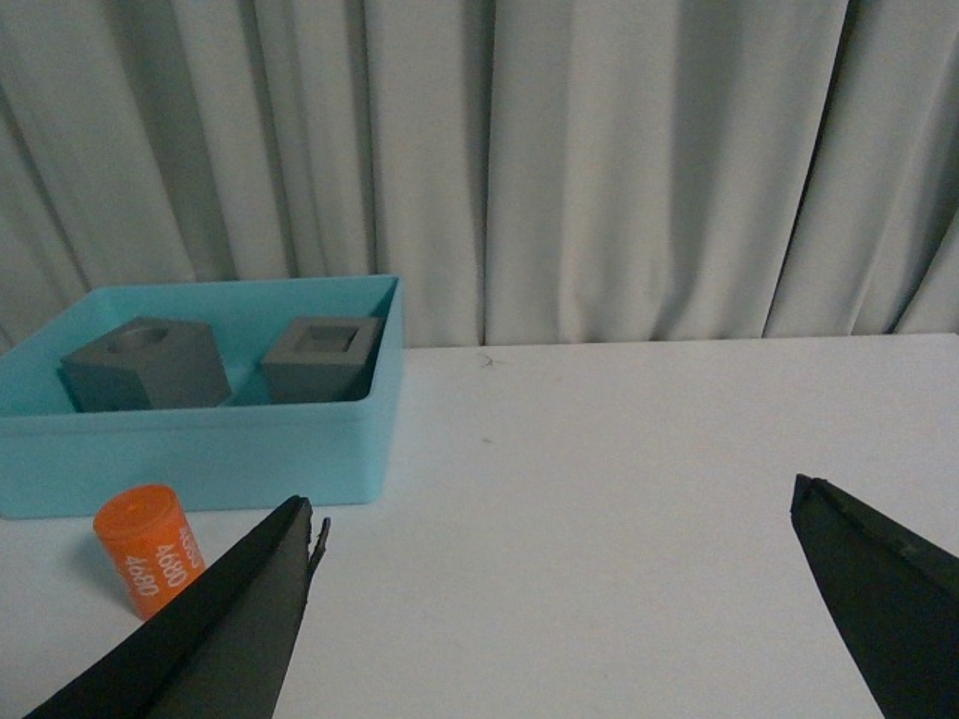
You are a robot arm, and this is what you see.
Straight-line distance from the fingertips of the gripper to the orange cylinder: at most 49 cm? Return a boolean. True
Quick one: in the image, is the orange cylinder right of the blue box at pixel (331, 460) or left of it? left
